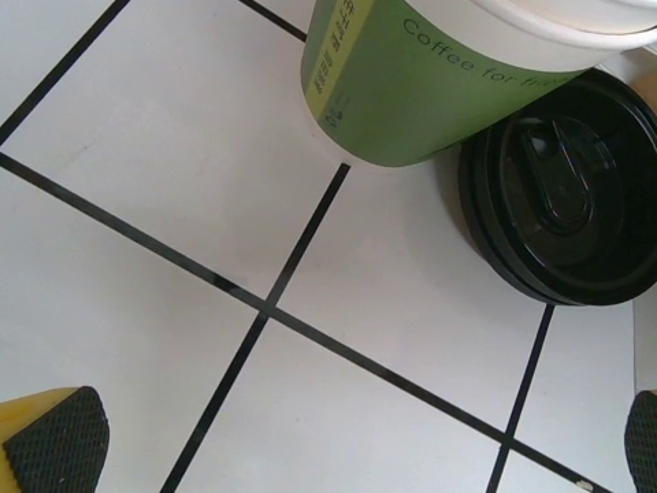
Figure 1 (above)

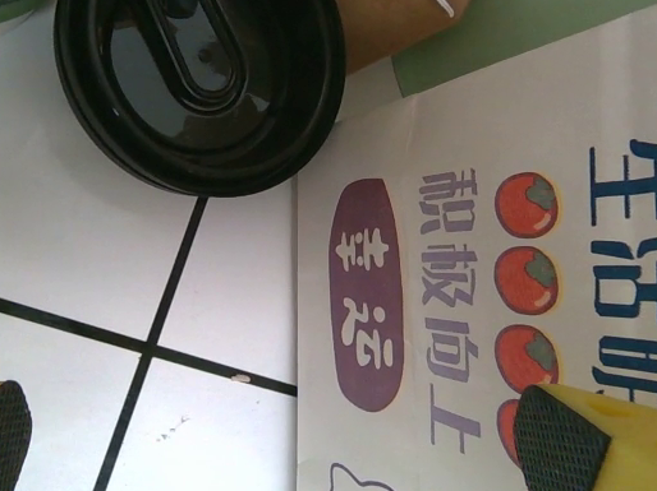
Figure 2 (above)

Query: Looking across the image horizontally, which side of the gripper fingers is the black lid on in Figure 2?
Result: left
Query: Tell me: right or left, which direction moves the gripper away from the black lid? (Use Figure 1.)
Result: left
